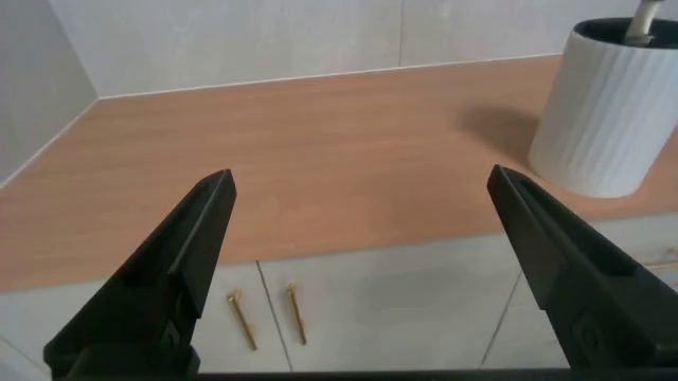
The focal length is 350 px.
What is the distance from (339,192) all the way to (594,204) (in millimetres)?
341

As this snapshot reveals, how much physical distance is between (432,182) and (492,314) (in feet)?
0.967

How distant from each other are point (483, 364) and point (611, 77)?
645mm

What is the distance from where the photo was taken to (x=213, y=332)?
20.37 inches

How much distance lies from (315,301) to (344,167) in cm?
20.6

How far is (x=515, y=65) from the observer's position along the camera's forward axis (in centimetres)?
87.6

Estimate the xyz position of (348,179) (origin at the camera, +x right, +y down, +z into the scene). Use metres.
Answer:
(0.015, -0.021, 0.518)

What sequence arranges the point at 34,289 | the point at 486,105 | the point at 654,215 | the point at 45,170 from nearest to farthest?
the point at 34,289
the point at 654,215
the point at 45,170
the point at 486,105

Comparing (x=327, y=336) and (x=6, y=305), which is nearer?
(x=6, y=305)

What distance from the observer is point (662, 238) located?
536 millimetres

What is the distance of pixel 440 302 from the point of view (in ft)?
1.807

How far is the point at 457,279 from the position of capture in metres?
0.506

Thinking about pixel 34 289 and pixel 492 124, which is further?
pixel 492 124

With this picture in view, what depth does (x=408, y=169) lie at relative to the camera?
1.740ft

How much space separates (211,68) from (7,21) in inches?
14.48

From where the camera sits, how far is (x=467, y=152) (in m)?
0.561

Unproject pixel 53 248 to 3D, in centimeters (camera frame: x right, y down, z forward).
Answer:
(-36.6, 7.1, 43.5)

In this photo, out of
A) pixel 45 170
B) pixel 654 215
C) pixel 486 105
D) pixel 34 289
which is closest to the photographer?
pixel 34 289

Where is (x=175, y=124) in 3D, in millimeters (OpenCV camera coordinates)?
(-335, -141, 703)

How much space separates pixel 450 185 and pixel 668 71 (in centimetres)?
26.2

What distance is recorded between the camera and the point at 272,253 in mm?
408

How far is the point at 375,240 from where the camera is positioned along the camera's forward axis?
1.372ft

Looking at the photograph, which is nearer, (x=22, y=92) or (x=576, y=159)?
(x=576, y=159)
